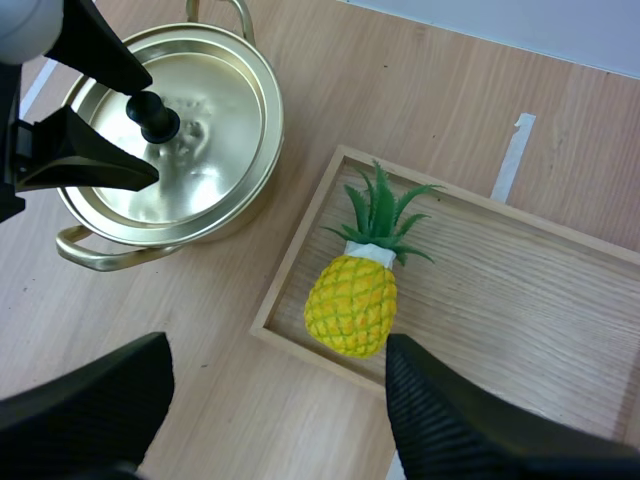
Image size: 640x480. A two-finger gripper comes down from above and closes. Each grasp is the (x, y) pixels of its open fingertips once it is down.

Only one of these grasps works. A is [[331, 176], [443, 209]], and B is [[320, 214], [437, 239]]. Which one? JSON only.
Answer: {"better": "B", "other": "off_balance"}

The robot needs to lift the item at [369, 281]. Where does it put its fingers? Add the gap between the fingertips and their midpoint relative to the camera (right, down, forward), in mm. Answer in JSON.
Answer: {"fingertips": [[311, 249], [423, 288]], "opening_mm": 80, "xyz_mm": [29, 17, 264]}

